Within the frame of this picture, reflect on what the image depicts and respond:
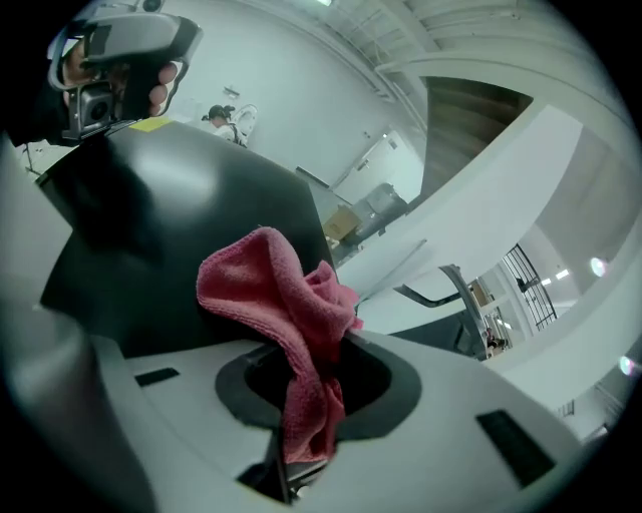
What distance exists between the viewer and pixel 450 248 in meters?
1.125

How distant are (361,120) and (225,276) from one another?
3638 mm

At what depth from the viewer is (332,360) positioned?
0.088m

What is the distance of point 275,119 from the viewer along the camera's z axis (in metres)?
2.200

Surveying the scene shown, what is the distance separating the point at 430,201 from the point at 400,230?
0.264 metres

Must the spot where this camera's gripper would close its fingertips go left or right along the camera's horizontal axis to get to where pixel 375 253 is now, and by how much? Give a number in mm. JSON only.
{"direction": "right", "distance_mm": 412}

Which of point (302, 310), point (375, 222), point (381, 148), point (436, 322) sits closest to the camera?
point (302, 310)

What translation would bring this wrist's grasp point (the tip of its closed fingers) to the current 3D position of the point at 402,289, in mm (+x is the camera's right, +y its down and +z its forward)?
(639, 225, 934)

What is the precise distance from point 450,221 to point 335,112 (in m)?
2.884

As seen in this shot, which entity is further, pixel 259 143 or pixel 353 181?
pixel 353 181

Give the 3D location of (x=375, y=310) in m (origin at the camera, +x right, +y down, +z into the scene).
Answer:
(0.447, 0.455, 1.108)

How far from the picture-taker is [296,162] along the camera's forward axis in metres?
2.948

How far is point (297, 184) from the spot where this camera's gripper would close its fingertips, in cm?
28.1

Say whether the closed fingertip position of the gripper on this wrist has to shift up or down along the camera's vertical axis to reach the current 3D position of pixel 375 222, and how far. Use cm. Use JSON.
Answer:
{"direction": "up", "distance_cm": 49.3}

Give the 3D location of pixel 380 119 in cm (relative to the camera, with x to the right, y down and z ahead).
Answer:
(127.0, -272.1, 239.2)

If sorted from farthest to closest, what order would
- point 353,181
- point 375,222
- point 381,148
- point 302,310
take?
point 353,181 > point 381,148 > point 375,222 > point 302,310

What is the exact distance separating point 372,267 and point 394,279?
0.855ft

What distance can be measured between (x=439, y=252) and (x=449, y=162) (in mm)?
1478

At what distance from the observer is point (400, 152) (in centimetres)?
294.8

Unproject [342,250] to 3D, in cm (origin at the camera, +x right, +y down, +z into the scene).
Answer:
(33.3, -1.7, 209.9)

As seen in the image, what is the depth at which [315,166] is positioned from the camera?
3.092 meters

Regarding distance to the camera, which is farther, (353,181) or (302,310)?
(353,181)

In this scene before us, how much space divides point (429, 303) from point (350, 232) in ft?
5.303

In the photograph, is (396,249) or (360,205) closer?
(396,249)

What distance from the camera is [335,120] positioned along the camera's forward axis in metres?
2.379

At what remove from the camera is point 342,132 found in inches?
101.75

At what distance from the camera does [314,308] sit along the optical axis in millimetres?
85
